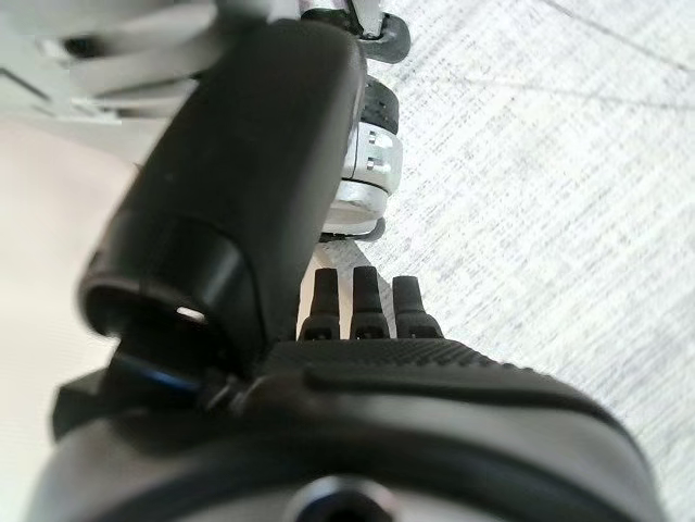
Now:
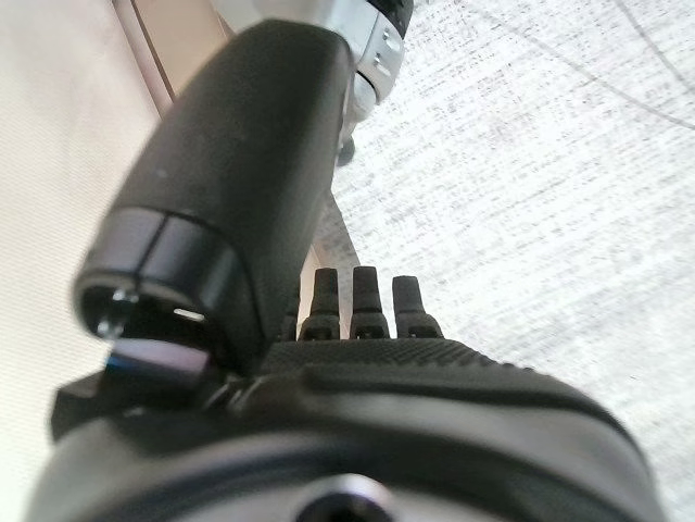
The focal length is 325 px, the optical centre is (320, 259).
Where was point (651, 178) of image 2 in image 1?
out of view
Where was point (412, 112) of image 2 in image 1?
[430, 170]
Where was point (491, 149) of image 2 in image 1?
[522, 180]
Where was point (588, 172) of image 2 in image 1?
[632, 173]
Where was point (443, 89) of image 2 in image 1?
[454, 141]
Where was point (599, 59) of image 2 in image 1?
[602, 65]
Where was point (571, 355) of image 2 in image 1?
[688, 365]
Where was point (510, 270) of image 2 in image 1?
[588, 293]
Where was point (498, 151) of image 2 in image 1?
[531, 180]
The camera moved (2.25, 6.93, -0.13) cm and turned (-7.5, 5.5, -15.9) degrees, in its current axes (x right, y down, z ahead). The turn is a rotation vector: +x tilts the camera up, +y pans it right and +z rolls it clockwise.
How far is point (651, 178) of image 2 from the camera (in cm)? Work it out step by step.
Match in image 1: out of view, so can't triangulate
Depth by eye ≈ 50.2 cm
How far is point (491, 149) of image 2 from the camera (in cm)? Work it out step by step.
Match in image 1: (522, 180)
Lens distortion: small
With the camera's turn undone = (522, 180) rotated by (7.5, -5.5, 15.9) degrees = (505, 193)
Disparity in y = 193 − 149 = 44 px
Pixels from centre = 193 − 259 = -66 px
Depth = (focal length × move down − pixels from centre × move ahead) ÷ disparity = (325 × 6.93 − (-66) × (-0.13)) ÷ 44 = (2252.25 − 8.58) ÷ 44 = 2243.67 ÷ 44 = 51.0 cm
